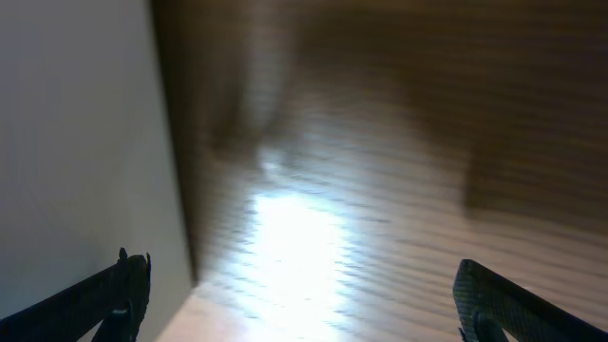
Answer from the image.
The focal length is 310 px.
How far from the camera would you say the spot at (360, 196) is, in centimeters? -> 12.1cm
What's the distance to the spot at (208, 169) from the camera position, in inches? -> 5.2in
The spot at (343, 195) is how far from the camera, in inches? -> 4.8in
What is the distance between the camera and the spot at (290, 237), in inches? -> 5.3in
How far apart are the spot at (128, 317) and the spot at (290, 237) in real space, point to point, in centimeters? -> 6.6cm
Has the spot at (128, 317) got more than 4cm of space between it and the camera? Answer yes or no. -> yes
